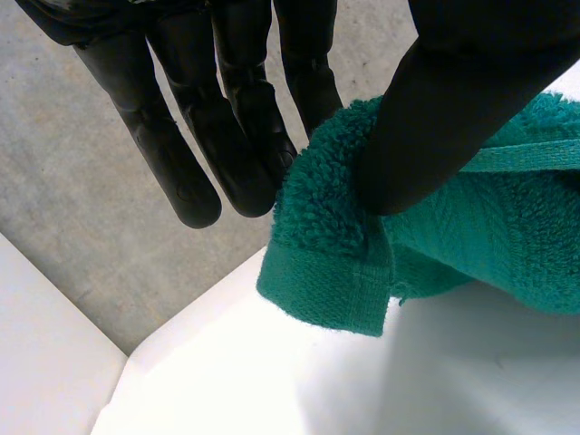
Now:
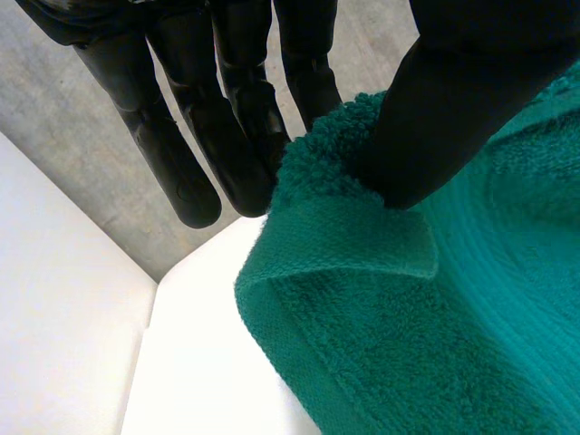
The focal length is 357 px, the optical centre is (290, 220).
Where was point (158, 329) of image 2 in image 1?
[114, 407]
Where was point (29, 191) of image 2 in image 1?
[1, 270]
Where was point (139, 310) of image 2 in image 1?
[101, 386]
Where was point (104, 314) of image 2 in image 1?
[59, 393]
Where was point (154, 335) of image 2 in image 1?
[109, 414]
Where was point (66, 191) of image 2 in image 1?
[42, 268]
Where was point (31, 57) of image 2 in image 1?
[17, 150]
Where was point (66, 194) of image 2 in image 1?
[42, 270]
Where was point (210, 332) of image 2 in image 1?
[156, 410]
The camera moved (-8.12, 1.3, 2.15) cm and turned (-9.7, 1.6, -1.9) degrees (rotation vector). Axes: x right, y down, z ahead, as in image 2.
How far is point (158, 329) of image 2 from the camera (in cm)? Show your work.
In image 1: (114, 407)
Lens distortion: small
With the camera's turn undone = (114, 407) rotated by (9.7, -1.6, 1.9) degrees = (109, 332)
Shift in x = 109 - 158 = -49 px
Pixels from centre = 109 - 290 = -181 px
Depth = (focal length * move right - pixels from centre * move ahead) / shift = (357 * (-8.12) - (-181) * 2.15) / (-49) = (-2898.84 - (-389.15)) / (-49) = -2509.69 / (-49) = 51.2 cm
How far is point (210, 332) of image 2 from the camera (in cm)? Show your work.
In image 1: (156, 410)
Lens distortion: small
With the camera's turn undone = (156, 410) rotated by (9.7, -1.6, 1.9) degrees = (149, 335)
Shift in x = 149 - 210 = -61 px
Pixels from centre = 149 - 290 = -141 px
Depth = (focal length * move right - pixels from centre * move ahead) / shift = (357 * (-8.12) - (-141) * 2.15) / (-61) = (-2898.84 - (-303.15)) / (-61) = -2595.69 / (-61) = 42.6 cm
